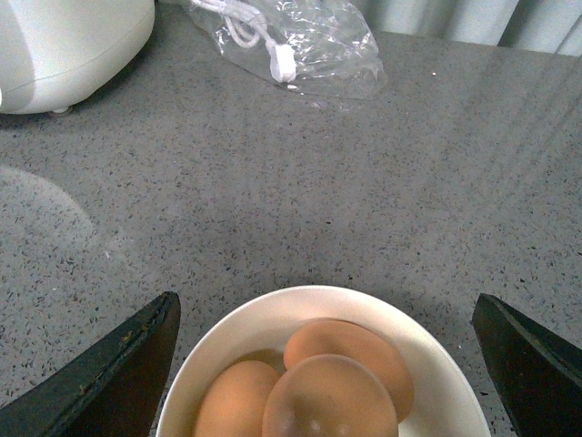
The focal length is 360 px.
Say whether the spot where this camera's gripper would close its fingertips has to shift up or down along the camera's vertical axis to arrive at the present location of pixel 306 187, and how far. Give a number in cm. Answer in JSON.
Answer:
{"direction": "up", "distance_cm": 4.8}

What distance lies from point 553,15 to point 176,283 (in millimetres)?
496

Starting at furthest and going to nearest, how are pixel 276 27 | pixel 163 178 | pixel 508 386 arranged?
pixel 276 27
pixel 163 178
pixel 508 386

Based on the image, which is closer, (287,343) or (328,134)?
(287,343)

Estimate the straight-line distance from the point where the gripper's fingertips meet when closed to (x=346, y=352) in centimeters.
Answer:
5.4

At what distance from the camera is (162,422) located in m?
0.122

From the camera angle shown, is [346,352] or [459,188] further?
[459,188]

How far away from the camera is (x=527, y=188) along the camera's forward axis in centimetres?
27.5

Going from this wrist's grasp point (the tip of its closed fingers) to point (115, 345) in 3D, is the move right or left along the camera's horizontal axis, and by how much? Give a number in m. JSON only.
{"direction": "left", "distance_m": 0.045}

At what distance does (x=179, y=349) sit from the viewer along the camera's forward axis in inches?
7.21

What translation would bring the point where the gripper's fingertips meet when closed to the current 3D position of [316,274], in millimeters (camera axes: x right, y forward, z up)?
(7, 115, -8)

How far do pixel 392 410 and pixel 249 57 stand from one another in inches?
13.54

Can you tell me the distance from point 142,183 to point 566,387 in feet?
0.825

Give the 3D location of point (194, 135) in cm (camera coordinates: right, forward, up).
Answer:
(-7.9, 29.2, 7.1)

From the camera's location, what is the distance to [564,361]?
0.072 metres

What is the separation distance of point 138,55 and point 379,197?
0.950 ft

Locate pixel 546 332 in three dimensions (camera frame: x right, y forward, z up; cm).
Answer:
(5.8, 8.1, -2.5)

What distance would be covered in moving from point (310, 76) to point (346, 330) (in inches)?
9.82

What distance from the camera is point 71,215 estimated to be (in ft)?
0.768

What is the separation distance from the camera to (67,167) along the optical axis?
0.857 feet

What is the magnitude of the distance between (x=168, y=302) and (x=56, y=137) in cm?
25.5

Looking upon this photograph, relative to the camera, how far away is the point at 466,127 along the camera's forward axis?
12.68 inches

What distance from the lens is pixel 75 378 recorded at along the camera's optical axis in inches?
2.66

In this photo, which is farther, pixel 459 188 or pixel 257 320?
pixel 459 188

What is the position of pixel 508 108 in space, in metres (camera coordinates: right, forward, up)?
(0.208, 0.344, 0.110)

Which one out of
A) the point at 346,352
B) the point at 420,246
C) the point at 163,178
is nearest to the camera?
the point at 346,352

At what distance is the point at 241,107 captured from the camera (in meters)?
0.319
